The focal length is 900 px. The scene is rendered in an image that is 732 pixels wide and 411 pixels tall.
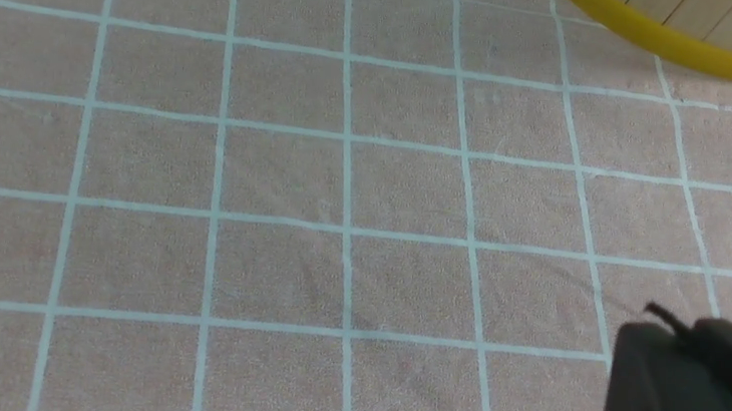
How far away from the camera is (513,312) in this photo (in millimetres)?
342

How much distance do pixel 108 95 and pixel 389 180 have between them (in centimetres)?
11.3

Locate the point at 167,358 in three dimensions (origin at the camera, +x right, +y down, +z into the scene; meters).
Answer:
(-0.065, 0.050, 0.297)

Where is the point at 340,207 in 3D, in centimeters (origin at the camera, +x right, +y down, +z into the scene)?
(-1.0, 0.1, 34.3)

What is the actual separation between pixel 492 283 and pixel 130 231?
0.14 meters

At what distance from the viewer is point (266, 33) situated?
1.221 ft

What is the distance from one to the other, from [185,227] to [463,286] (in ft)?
0.35

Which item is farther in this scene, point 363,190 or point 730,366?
point 363,190

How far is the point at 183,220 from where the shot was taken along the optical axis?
1.059 ft

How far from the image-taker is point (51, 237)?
30.6 centimetres

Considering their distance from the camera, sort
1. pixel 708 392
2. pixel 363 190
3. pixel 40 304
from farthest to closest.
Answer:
1. pixel 363 190
2. pixel 40 304
3. pixel 708 392

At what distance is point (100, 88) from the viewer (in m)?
0.34

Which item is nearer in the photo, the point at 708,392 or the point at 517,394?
the point at 708,392

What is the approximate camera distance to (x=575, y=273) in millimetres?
358

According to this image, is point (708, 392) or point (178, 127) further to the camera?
point (178, 127)

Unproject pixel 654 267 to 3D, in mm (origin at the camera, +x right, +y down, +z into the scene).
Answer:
(115, 24, 370)

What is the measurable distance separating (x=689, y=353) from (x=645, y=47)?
341 mm

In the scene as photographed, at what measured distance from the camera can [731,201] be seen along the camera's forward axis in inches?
15.71

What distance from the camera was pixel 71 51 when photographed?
343 mm

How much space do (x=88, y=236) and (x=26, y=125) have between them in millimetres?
50

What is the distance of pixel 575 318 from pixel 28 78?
22.4cm

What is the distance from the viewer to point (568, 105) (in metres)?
0.40

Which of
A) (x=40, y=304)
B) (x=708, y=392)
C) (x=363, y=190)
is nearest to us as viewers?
(x=708, y=392)
